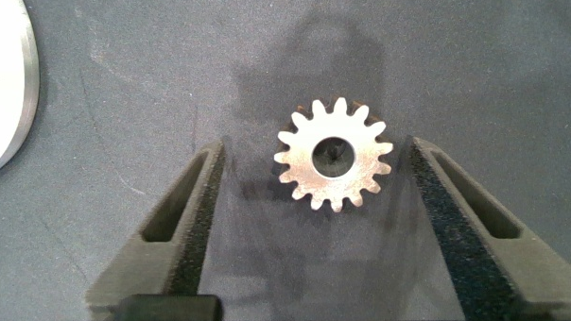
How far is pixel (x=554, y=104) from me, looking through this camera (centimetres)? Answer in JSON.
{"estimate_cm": 12}
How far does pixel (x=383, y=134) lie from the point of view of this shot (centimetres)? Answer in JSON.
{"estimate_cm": 13}
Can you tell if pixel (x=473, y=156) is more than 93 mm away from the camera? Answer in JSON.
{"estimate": true}
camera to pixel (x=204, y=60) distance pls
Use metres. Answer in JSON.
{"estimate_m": 0.13}
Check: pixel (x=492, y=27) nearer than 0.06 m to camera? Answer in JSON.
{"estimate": false}
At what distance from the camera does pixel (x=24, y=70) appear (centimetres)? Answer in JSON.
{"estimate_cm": 13}
